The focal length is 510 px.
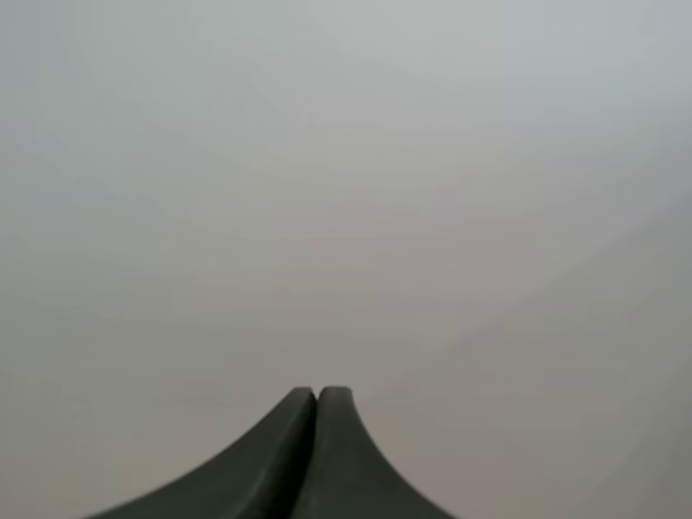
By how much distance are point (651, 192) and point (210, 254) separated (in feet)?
1.42

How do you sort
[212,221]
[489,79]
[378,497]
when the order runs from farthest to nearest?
[212,221]
[489,79]
[378,497]

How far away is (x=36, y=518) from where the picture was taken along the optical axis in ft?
1.89

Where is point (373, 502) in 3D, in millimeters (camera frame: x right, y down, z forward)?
(4, 31, 64)

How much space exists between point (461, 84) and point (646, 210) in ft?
0.70

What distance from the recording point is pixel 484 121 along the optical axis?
0.47 metres

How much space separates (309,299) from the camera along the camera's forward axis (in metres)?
0.51

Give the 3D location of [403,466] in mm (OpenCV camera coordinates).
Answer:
(61, 220, 531)

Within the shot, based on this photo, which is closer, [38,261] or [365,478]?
[365,478]

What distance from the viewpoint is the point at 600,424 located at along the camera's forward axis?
50.8cm

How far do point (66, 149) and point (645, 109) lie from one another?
1.800ft

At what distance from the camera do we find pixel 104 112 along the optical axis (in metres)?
0.49

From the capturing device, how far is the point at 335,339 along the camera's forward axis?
517 mm

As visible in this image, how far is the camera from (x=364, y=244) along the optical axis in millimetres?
499

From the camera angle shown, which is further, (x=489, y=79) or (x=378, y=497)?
(x=489, y=79)

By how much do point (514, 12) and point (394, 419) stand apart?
0.41 meters

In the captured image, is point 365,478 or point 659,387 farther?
point 659,387

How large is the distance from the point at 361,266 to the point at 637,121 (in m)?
0.29

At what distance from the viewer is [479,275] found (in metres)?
0.50

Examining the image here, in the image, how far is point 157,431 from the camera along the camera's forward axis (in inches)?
21.61

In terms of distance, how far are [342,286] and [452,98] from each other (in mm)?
208

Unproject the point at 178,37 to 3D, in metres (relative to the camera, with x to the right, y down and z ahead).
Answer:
(-0.151, -0.202, 0.476)

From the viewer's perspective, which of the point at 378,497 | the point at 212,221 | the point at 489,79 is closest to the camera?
the point at 378,497
